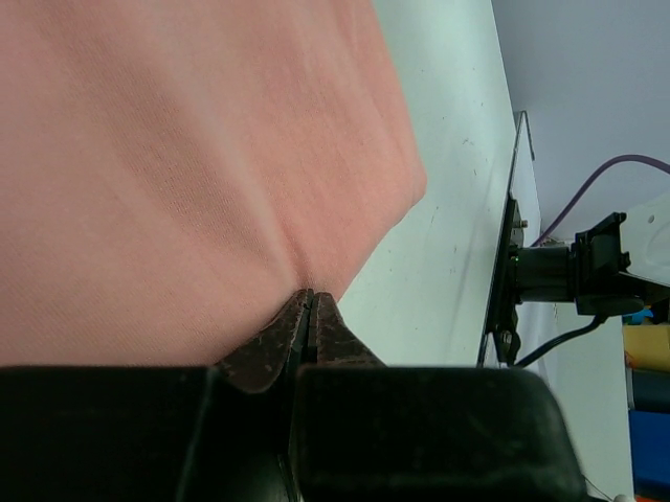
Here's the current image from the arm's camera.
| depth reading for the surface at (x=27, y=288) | 7.5 cm |
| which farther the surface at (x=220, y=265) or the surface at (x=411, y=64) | the surface at (x=411, y=64) |
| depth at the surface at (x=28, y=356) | 7.5 cm |
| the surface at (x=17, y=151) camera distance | 7.5 cm |
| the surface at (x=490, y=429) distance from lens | 3.1 cm |
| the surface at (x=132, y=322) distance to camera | 9.1 cm |
